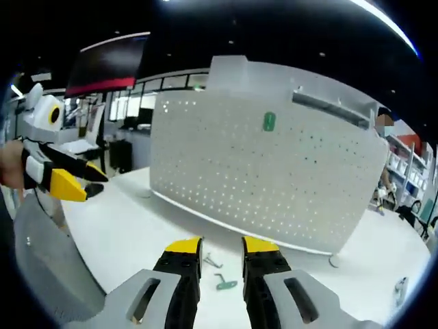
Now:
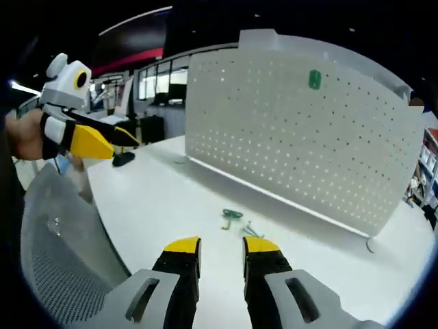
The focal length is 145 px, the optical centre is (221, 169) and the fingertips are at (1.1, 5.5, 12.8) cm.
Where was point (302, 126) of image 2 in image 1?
[257, 164]
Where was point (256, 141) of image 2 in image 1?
[213, 179]
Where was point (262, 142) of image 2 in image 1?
[219, 180]
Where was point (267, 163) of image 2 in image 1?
[224, 199]
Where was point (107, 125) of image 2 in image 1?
[79, 161]
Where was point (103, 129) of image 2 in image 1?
[76, 165]
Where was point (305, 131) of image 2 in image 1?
[260, 168]
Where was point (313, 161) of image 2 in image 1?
[267, 195]
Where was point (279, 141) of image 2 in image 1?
[235, 179]
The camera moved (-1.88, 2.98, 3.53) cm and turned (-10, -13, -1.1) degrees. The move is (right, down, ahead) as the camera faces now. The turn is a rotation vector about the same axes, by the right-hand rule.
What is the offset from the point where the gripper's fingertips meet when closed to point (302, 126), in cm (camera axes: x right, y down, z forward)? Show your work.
Match in image 1: (257, 164)
Lens distortion: too large to triangulate
Depth ≈ 27.1 cm
Right of the camera ≈ 17.7 cm
Down from the camera ≈ -9.4 cm
From the fingertips = (right, down, depth) - fingertips = (17.7, -9.4, 27.1) - (1.1, 5.5, 12.8) = (16.6, -14.9, 14.3) cm
Between the fingers? no
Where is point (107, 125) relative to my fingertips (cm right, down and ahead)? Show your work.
Match in image 1: (79, 161)
Lens distortion: too large to triangulate
Depth ≈ 15.5 cm
Right of the camera ≈ -16.6 cm
Down from the camera ≈ -6.3 cm
From the fingertips = (right, down, depth) - fingertips = (-16.6, -6.3, 15.5) - (1.1, 5.5, 12.8) = (-17.7, -11.8, 2.7) cm
Between the fingers? no
